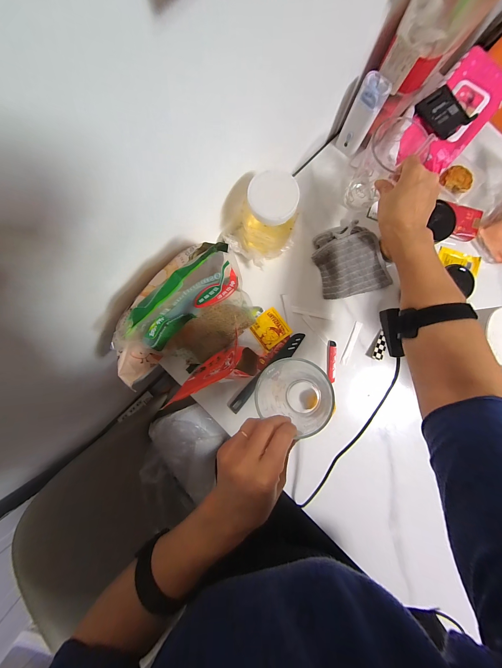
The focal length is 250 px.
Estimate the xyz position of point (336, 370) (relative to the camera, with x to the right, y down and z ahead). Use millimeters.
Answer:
(166, 70, 479)

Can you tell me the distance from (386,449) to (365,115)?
591mm

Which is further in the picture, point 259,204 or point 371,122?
point 371,122

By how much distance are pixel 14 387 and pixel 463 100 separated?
0.948 meters

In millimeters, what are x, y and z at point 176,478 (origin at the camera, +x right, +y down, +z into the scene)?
(-218, 424, 721)

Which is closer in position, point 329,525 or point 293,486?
point 293,486

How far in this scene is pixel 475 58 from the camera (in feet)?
1.403

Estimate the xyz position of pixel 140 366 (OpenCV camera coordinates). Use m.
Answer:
(-0.168, 0.049, 0.374)

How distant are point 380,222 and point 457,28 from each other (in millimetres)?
243

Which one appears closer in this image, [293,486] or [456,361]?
[456,361]

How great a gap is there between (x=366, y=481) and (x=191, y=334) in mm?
456

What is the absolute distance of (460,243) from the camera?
0.499 meters

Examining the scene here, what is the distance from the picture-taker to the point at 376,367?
18.51 inches

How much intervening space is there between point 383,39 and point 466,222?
0.319 m

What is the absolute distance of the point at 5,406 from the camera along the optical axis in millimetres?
443

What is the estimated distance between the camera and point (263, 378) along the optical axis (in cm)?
28.7

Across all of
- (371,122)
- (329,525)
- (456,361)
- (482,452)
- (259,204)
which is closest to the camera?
(482,452)

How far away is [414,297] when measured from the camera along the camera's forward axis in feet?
0.964

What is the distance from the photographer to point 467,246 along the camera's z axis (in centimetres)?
49.2

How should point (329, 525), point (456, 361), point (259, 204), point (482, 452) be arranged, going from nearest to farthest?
point (482, 452) < point (456, 361) < point (259, 204) < point (329, 525)

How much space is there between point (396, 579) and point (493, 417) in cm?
48.8

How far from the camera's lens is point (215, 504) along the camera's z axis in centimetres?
25.3

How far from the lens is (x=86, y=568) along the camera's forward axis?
0.493 metres
